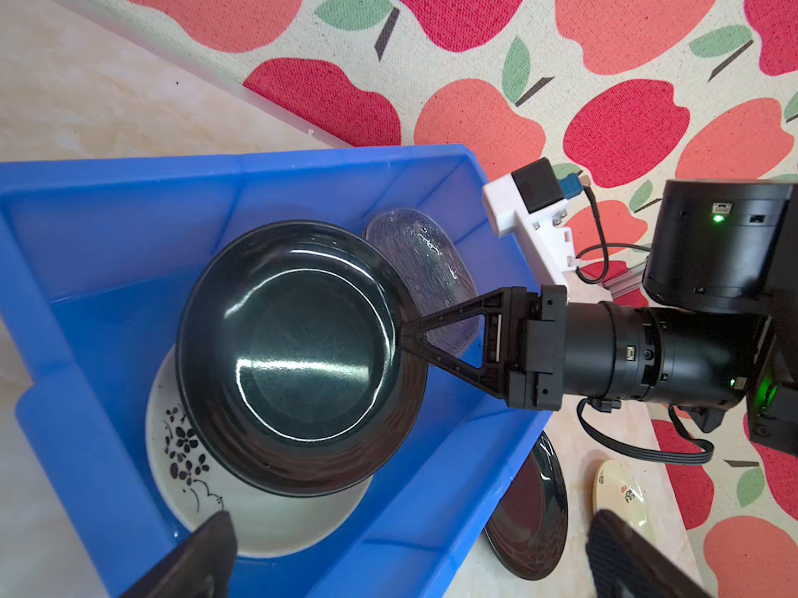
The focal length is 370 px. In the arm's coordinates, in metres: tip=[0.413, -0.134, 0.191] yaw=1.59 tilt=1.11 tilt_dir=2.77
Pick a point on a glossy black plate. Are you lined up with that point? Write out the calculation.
Glossy black plate: at (295, 349)
Going straight down, the gripper lands at: (228, 538)
Offset right in the image ≈ 0.004 m
Offset up in the image ≈ 0.095 m
Image right, in the arm's axes = (cos(yaw), sin(yaw)) = (cos(1.59), sin(1.59)) = (-0.019, 1.000)
Image up, in the arm's axes = (-sin(yaw), cos(yaw)) = (-1.000, -0.019)
Move = offset right × image right + offset up × image up = 0.004 × (-0.019, 1.000) + 0.095 × (-1.000, -0.019) = (-0.095, 0.002) m
Goal = tip + move = (0.413, -0.134) + (-0.095, 0.002) = (0.318, -0.132) m
Length of the move = √((-0.095)² + 0.002²) = 0.095 m
Lined up (within 0.02 m)? 0.095 ≥ 0.02, so no
